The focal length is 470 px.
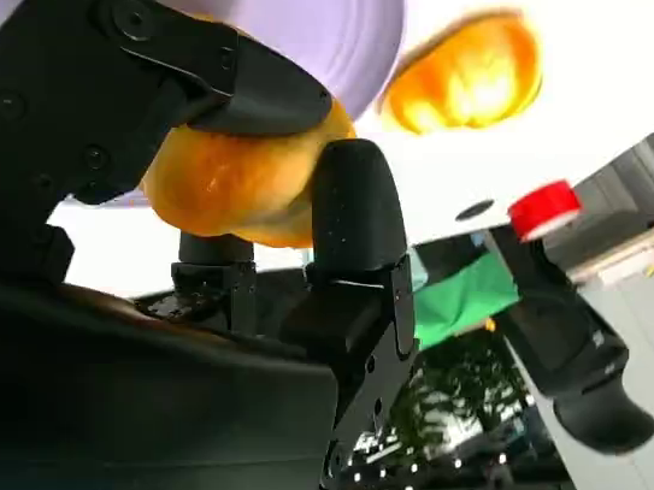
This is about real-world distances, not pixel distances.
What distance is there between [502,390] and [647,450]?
2.378 m

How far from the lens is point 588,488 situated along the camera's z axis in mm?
2286

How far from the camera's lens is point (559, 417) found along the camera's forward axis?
1.274m

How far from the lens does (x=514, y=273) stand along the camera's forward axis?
132.3 centimetres

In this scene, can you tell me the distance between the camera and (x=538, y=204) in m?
0.633

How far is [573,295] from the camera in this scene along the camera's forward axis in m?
1.318

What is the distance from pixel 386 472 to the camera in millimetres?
4578

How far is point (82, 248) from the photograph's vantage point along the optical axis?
0.347m

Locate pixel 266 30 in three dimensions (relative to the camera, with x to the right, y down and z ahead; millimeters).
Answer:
(-27, -96, 214)

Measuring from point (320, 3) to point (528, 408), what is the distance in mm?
4793

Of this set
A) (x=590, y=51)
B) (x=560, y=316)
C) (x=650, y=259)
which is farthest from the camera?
(x=650, y=259)

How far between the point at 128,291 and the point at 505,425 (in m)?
4.678

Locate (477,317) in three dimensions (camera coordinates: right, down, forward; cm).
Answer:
(34.2, 16.5, 105.7)

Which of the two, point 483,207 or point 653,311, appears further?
point 653,311

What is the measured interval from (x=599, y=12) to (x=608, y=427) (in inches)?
48.63

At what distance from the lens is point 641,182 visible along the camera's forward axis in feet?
5.546

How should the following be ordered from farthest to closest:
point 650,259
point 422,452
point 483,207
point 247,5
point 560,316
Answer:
1. point 422,452
2. point 650,259
3. point 560,316
4. point 483,207
5. point 247,5

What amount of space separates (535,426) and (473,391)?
2.328 ft

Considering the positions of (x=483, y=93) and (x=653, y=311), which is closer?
(x=483, y=93)

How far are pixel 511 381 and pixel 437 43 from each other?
177.42 inches

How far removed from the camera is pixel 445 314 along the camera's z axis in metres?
1.013

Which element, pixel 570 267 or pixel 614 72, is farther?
pixel 570 267

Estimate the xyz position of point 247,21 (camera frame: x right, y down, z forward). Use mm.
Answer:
(-34, -97, 206)
